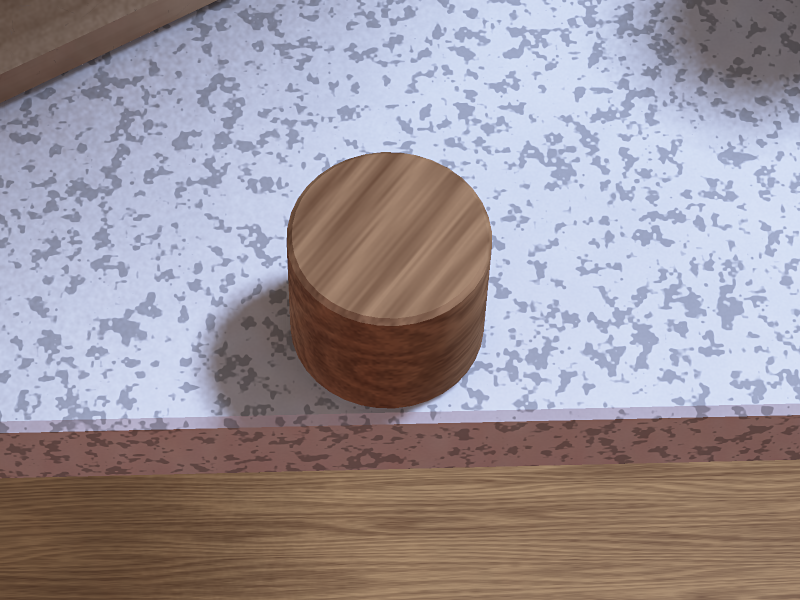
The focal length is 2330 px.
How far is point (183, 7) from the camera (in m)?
0.59
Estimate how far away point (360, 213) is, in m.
0.52
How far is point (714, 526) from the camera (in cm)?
155.9
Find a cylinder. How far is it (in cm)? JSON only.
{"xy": [388, 278], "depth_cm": 50.8}
